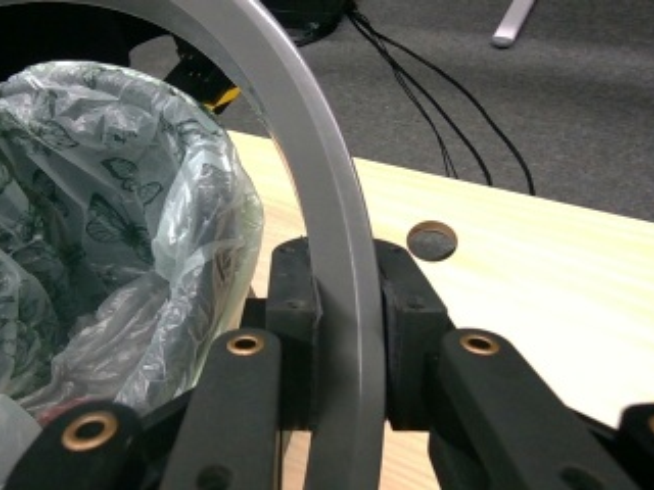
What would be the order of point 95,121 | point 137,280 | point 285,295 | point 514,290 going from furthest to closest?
point 514,290 > point 137,280 > point 95,121 > point 285,295

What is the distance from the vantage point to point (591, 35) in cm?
152.3

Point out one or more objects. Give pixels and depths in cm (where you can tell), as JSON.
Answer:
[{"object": "bag", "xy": [72, 246], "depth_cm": 32.4}, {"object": "ring", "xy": [330, 233]}]

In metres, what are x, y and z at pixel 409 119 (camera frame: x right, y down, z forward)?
(0.264, -0.404, 1.444)

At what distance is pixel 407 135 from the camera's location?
1.409m

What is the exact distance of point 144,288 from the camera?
0.308 metres

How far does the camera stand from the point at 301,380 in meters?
0.077

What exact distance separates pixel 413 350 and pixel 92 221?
0.298 metres

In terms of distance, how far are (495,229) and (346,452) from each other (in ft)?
1.356

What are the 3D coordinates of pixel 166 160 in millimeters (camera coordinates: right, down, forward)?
(-90, -48, 243)

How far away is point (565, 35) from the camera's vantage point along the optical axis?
5.067ft

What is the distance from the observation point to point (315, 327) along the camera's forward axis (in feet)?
0.248

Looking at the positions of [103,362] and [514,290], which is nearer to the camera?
[103,362]

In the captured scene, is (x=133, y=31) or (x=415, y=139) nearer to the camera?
(x=415, y=139)

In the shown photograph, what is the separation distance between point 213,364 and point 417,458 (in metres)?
0.336

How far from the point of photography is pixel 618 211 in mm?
1161

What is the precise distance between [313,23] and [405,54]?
15.79 inches

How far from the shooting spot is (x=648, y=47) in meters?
1.454
